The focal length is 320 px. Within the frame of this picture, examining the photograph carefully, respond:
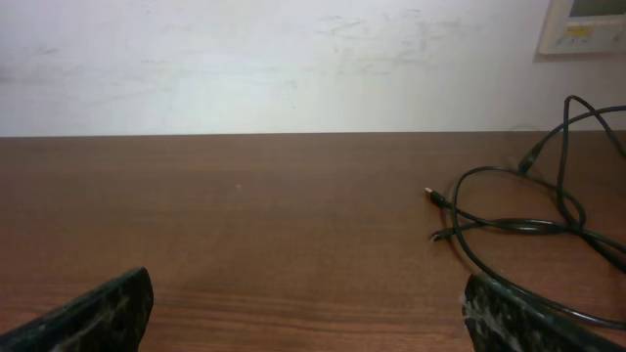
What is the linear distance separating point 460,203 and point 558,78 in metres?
0.34

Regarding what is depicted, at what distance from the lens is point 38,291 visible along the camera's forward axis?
12.30 inches

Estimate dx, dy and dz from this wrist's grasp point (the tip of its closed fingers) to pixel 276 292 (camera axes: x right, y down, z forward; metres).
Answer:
(-0.032, 0.077, 0.206)

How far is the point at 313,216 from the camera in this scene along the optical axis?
0.40 m

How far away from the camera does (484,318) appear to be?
8.4cm

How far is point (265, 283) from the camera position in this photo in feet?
1.02

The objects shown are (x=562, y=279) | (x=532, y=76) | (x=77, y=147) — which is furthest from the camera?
(x=77, y=147)

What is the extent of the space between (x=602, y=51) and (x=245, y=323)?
0.67 meters

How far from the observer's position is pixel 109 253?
356mm

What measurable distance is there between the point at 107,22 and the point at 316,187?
47.3cm

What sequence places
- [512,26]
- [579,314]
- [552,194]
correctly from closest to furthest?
[579,314] → [552,194] → [512,26]

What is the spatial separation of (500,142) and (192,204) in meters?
0.53

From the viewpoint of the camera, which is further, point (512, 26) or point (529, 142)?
point (529, 142)

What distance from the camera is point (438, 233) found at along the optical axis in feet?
1.19

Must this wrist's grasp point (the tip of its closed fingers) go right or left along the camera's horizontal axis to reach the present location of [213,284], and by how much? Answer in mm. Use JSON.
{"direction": "left", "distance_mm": 96}

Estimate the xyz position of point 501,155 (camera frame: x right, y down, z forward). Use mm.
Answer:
(313, -31, 518)

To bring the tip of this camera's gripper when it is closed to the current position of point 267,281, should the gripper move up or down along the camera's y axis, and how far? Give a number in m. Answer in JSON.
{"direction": "down", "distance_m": 0.071}

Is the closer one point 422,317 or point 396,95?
point 422,317

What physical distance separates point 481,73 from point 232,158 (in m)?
0.46

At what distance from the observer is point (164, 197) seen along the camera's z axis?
454 mm

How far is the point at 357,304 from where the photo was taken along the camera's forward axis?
286 mm

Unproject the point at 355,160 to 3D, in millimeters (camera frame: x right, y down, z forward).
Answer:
(74, -23, 526)

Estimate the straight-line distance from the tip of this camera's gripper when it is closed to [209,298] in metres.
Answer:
0.24

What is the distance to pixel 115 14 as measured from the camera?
54.4 centimetres

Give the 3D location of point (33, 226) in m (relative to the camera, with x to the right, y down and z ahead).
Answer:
(-0.357, 0.067, 0.405)

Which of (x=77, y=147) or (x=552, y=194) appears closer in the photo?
(x=552, y=194)

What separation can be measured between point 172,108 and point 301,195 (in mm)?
356
